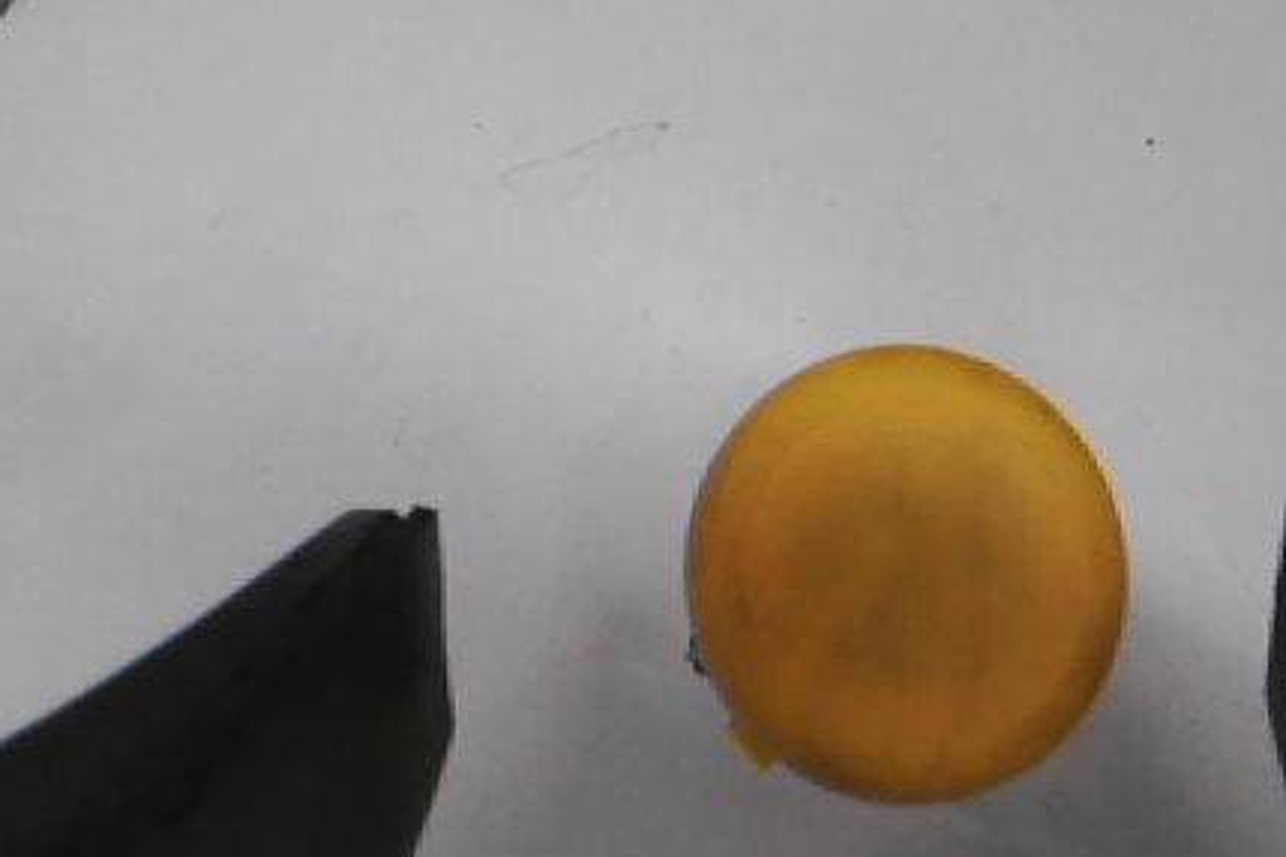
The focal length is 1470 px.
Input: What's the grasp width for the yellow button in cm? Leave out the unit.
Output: 3.8
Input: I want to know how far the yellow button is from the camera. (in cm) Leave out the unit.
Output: 12.7
